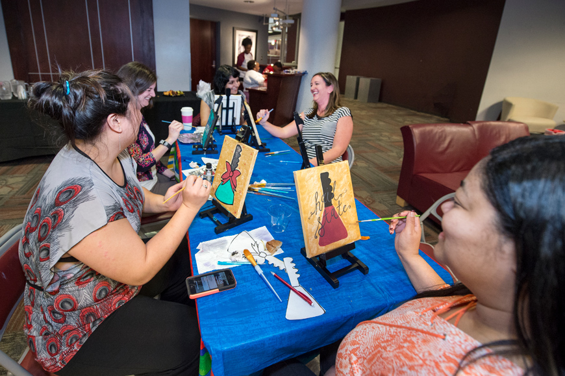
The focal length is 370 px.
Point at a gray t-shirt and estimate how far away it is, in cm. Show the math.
Location: (54, 236)
Endpoints: (50, 371), (89, 158)
Apparent span = sqrt((89 - 50)^2 + (371 - 158)^2) = 217 px
True span ≈ 49.5 cm
Depth = focal length * true span / apparent span = 370 * 49.5 / 217 = 84.4 cm
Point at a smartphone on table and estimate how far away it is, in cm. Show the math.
Location: (210, 283)
Endpoints: (186, 288), (234, 277)
Apparent span = sqrt((234 - 186)^2 + (288 - 277)^2) = 49 px
True span ≈ 11.7 cm
Depth = focal length * true span / apparent span = 370 * 11.7 / 49 = 88.3 cm
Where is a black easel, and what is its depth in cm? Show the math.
Location: (334, 252)
Endpoints: (295, 112), (339, 285)
Apparent span = sqrt((339 - 295)^2 + (285 - 112)^2) = 179 px
True span ≈ 45.6 cm
Depth = focal length * true span / apparent span = 370 * 45.6 / 179 = 94.3 cm
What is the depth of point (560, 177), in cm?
48.9
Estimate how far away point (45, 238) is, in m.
0.808
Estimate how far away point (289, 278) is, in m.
0.911
